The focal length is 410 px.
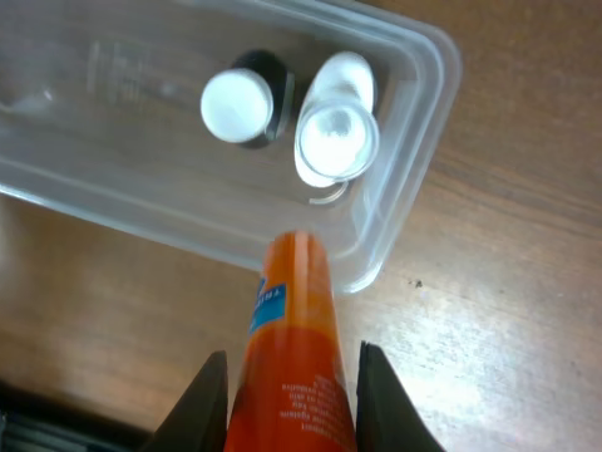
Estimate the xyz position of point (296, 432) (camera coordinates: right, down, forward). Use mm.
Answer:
(-1, 37, 73)

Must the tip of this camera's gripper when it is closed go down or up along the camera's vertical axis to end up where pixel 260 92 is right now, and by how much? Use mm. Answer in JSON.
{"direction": "up", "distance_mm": 91}

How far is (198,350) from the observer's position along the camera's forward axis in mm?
359

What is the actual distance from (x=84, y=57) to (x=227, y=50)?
0.342ft

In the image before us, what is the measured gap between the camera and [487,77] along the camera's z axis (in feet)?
0.90

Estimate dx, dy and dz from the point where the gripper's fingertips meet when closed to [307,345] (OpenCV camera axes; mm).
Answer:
(9, -7, 1)

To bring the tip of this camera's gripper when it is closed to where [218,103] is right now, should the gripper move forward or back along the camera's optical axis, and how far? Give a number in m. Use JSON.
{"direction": "forward", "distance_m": 0.078}

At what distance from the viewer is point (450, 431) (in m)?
0.37

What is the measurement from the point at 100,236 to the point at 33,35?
155 mm

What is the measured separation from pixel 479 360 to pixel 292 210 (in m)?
0.20

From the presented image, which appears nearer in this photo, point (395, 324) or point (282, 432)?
point (282, 432)

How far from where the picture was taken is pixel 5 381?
0.38m

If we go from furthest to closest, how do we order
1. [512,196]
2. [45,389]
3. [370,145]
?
[45,389], [512,196], [370,145]

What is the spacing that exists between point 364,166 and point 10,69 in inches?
10.87

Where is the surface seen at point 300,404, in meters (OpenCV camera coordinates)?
(0.000, 0.034, 0.079)

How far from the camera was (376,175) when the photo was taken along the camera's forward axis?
25.9 centimetres

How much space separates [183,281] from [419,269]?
19.0 centimetres

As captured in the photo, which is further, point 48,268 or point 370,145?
point 48,268

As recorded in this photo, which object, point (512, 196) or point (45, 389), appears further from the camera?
point (45, 389)

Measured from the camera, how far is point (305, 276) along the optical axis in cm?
12.1

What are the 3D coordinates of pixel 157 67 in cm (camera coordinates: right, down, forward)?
(-10.1, -11.1, 27.7)

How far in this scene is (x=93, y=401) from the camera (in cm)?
38.7

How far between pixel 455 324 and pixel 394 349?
53 millimetres

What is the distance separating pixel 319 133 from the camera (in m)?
0.17

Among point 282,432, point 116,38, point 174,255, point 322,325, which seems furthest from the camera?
point 174,255

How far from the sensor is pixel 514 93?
27.5 centimetres

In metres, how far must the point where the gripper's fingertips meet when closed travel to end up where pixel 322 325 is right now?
0.02
